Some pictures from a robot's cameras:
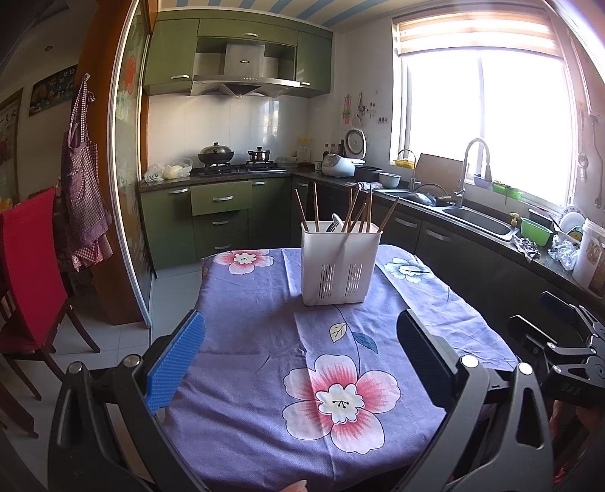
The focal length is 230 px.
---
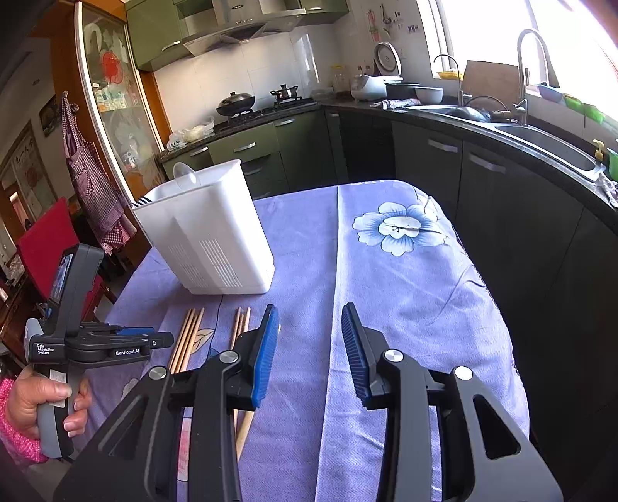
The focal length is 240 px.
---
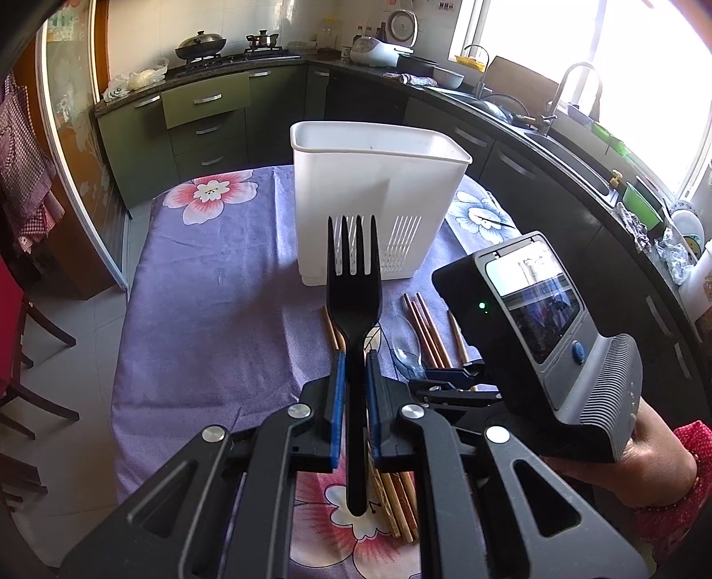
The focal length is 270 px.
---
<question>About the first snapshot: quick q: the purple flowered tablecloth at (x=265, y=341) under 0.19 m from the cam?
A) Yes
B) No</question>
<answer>B) No</answer>
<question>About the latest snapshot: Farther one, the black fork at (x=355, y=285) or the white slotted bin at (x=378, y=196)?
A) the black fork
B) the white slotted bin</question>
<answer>B) the white slotted bin</answer>
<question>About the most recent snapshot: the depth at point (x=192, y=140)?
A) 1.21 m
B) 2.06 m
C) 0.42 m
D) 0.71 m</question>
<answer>A) 1.21 m</answer>
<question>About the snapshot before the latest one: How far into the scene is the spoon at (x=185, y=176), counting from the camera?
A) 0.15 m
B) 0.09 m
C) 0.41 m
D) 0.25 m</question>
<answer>D) 0.25 m</answer>
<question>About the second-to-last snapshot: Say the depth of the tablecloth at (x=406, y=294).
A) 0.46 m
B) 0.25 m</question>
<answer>B) 0.25 m</answer>
